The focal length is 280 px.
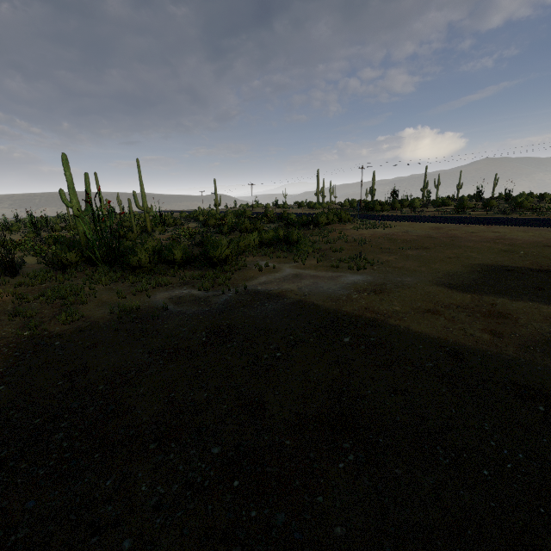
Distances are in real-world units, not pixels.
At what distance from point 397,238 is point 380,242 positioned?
6.51 feet

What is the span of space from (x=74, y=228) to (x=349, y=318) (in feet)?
195

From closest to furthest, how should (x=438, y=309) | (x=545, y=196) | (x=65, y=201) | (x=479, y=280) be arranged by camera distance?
(x=438, y=309), (x=479, y=280), (x=65, y=201), (x=545, y=196)

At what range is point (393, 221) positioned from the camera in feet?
111

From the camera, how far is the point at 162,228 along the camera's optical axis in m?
38.5

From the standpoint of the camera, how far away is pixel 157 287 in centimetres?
1416

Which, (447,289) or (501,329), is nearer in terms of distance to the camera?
(501,329)

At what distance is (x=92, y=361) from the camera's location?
7.50m

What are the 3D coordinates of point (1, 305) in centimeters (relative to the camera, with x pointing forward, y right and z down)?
(1258, -1252, 136)

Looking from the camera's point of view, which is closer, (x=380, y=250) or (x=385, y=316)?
(x=385, y=316)

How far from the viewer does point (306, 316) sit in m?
9.47

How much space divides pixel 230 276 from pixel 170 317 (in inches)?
195

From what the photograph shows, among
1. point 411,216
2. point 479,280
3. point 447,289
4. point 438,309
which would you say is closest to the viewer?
point 438,309

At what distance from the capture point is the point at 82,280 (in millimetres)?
15383

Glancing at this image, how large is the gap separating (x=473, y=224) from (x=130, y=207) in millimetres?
37900

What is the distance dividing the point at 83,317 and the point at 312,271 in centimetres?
1082

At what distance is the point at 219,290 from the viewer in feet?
43.2

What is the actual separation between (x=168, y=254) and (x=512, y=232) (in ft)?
85.5

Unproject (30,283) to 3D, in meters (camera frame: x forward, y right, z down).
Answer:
(15.16, -13.48, 0.45)

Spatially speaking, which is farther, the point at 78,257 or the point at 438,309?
the point at 78,257

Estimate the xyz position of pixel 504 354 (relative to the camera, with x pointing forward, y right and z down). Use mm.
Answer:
(6664, 5529, 1906)

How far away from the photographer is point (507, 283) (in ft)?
37.2

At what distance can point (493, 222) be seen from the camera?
27.3 metres
